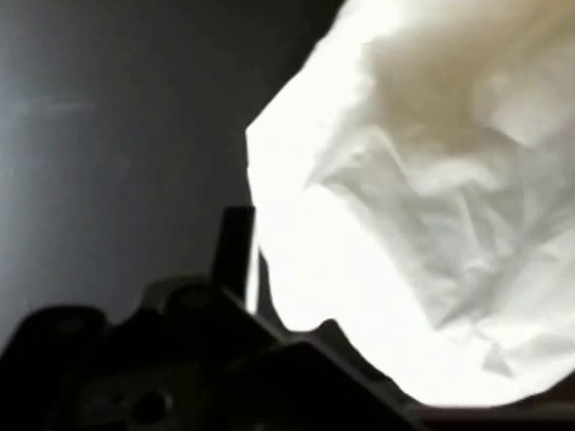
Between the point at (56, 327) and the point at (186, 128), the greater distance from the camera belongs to the point at (186, 128).
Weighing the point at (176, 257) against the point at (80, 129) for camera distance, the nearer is the point at (80, 129).
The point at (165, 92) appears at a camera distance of 0.228 m.
